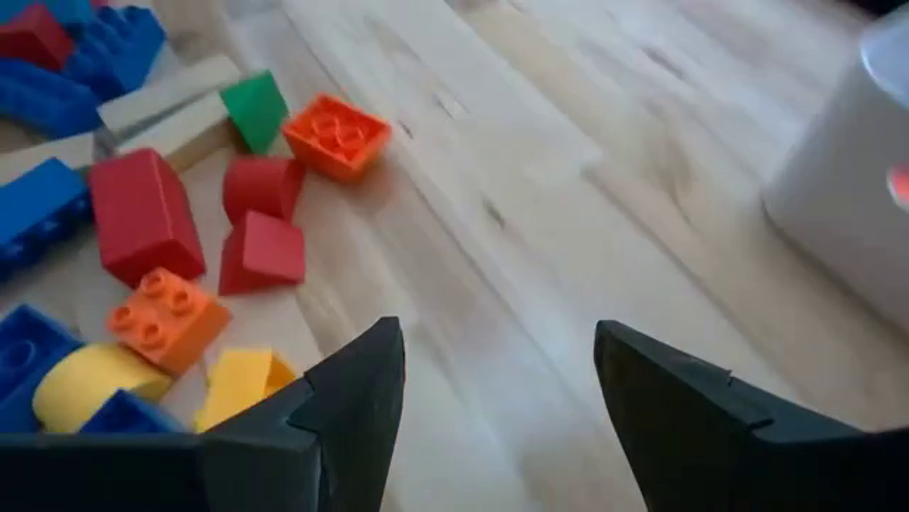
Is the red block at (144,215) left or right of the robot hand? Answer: left
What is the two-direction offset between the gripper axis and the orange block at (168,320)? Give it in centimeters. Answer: 12.8 centimeters left; 3.2 centimeters down
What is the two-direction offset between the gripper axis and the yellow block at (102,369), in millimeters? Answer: 147 millimeters left; 44 millimeters down
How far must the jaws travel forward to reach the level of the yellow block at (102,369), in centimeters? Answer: approx. 5.2 centimeters
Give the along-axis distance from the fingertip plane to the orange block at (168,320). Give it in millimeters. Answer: approx. 68 millimeters
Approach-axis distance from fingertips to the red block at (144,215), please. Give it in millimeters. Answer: approx. 96 millimeters
